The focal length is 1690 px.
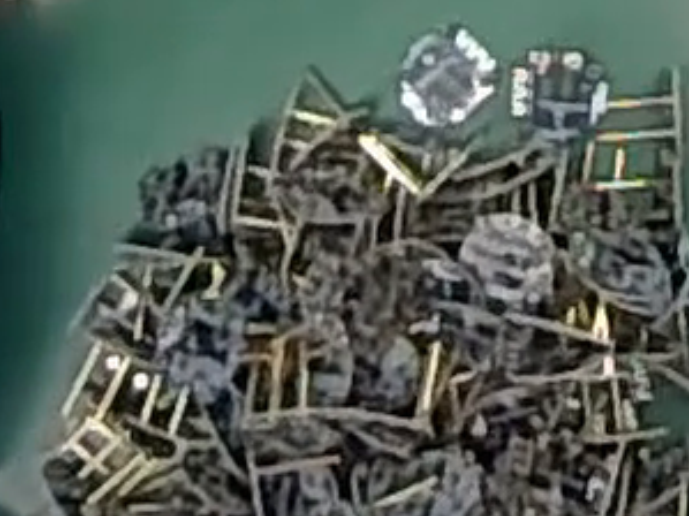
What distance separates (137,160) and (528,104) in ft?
0.330

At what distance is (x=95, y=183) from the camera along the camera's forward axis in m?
0.440

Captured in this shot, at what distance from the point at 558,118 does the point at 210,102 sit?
0.088m

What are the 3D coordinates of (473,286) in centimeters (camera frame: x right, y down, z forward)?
(3.1, 0.7, 39.9)

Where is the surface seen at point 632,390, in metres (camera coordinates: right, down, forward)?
(0.072, 0.033, 0.421)

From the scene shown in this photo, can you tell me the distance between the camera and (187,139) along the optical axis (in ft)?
1.425

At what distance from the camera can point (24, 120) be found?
441mm

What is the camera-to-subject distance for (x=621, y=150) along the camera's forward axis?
1.379 feet

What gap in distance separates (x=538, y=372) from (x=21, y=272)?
140mm

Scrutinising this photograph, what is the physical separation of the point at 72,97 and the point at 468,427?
0.131 meters

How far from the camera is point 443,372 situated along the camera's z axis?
1.337ft

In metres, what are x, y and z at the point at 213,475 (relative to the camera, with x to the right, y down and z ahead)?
(-0.032, 0.054, 0.422)

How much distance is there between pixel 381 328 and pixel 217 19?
9.0 centimetres

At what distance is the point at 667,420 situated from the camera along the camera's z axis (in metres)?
0.418

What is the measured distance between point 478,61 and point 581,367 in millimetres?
83

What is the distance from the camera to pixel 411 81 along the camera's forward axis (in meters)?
0.422

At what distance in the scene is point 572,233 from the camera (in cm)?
38.8

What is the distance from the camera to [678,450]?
0.418m
